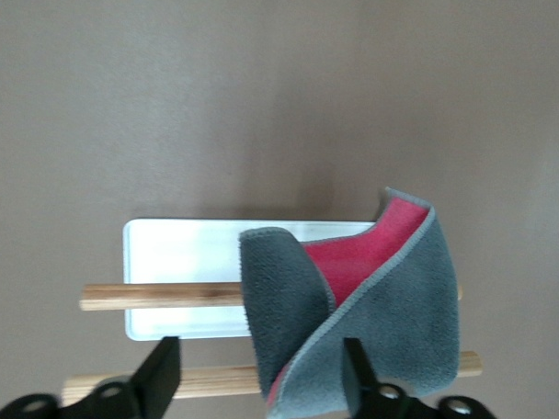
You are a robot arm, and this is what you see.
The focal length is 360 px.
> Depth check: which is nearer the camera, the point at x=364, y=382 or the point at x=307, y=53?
The point at x=364, y=382 is closer.
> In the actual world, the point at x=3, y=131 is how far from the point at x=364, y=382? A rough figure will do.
0.31 meters
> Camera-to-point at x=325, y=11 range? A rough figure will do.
Close to 0.30 meters.
